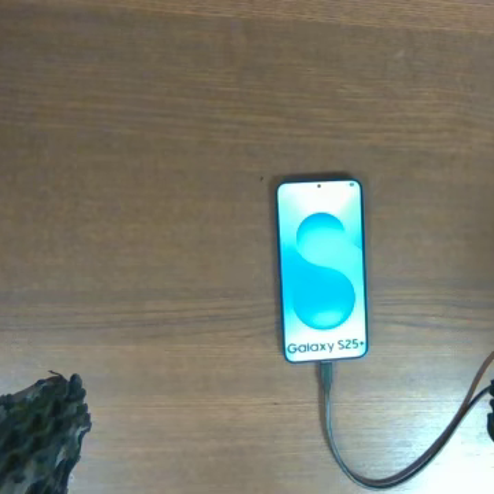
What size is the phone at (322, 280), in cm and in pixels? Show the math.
Actual span ≈ 15.7 cm
Endpoints: (318, 181), (326, 359)
Span in the image = √((326 - 318)² + (359 - 181)²) = 178 px
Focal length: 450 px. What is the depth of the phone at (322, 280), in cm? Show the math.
Depth = focal length · actual span / span in the image = 450 · 15.7 / 178 = 39.7 cm
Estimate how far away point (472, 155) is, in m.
0.408
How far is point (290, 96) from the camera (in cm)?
38.6
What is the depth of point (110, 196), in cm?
37.4
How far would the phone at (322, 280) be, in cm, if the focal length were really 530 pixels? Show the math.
Depth = focal length · actual span / span in the image = 530 · 15.7 / 178 = 46.7 cm
